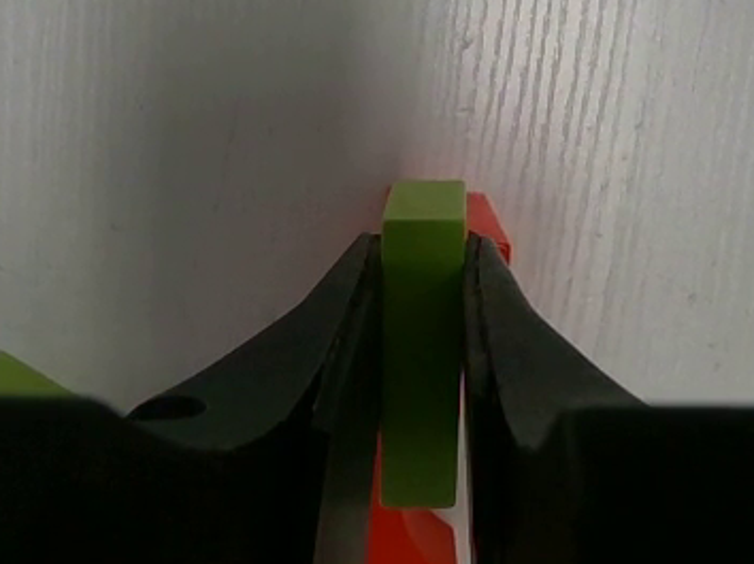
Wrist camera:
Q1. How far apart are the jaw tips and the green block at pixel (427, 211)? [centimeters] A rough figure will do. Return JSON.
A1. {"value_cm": 2}

